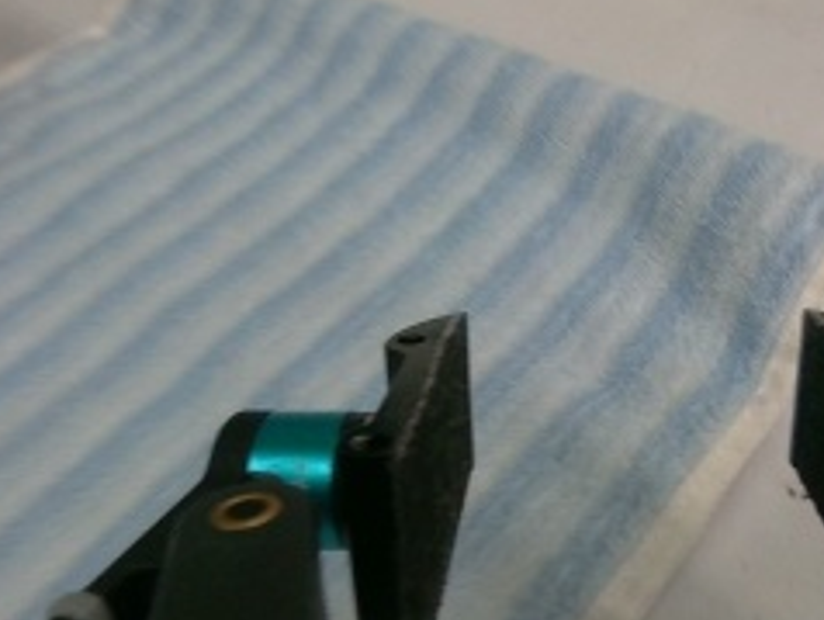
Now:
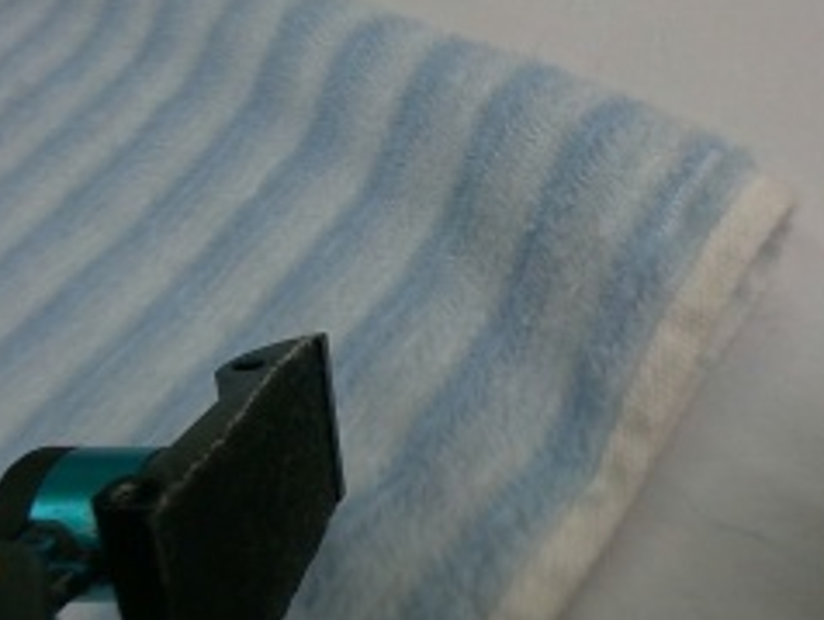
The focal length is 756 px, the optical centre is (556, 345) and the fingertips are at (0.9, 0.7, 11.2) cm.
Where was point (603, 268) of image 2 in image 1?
[764, 249]
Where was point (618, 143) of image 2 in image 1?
[769, 169]
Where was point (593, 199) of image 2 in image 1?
[754, 203]
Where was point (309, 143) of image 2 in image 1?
[519, 159]
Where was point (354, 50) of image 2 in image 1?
[557, 95]
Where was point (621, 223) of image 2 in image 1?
[776, 220]
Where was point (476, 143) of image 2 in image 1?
[657, 164]
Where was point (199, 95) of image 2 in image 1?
[425, 120]
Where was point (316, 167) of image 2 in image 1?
[526, 176]
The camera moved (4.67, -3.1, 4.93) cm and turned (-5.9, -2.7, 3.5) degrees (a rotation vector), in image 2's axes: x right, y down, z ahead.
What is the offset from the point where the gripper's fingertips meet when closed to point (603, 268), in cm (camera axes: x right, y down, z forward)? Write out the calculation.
Match in image 1: (764, 249)
Lens distortion: small
Without the rotation = (764, 249) rotated by (5.9, 2.7, -3.5) degrees = (798, 152)
Disparity in x = 798 - 603 = 195 px
Pixels from centre = 798 - 556 = 242 px
Depth = (focal length × move right - pixels from centre × move ahead) / disparity = (756 × 4.67 - 242 × 4.93) / 195 = (3530.52 - 1193.06) / 195 = 2337.46 / 195 = 12.0 cm
Right of the camera = (x - centre x) × depth / focal length = (603 - 556) × 12.0 / 756 = 0.7 cm
Down from the camera = (y - centre y) × depth / focal length = (268 - 345) × 12.0 / 756 = -1.2 cm
Offset = (right, down, depth) - fingertips = (0.7, -1.2, 12.0) - (0.9, 0.7, 11.2) = (-0.2, -1.9, 0.8) cm
Would the fingertips close on that exact spot? maybe
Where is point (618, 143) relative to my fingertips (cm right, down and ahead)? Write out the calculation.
Match in image 1: (769, 169)
Lens distortion: small
Without the rotation = (769, 169) rotated by (5.9, 2.7, -3.5) degrees = (801, 67)
Disparity in x = 801 - 618 = 183 px
Pixels from centre = 801 - 556 = 245 px
Depth = (focal length × move right - pixels from centre × move ahead) / disparity = (756 × 4.67 - 245 × 4.93) / 183 = (3530.52 - 1207.85) / 183 = 2322.67 / 183 = 12.7 cm
Right of the camera = (x - centre x) × depth / focal length = (618 - 556) × 12.7 / 756 = 1.0 cm
Down from the camera = (y - centre y) × depth / focal length = (143 - 345) × 12.7 / 756 = -3.4 cm
Offset = (right, down, depth) - fingertips = (1.0, -3.4, 12.7) - (0.9, 0.7, 11.2) = (0.1, -4.1, 1.5) cm
Would the fingertips close on that exact spot? no
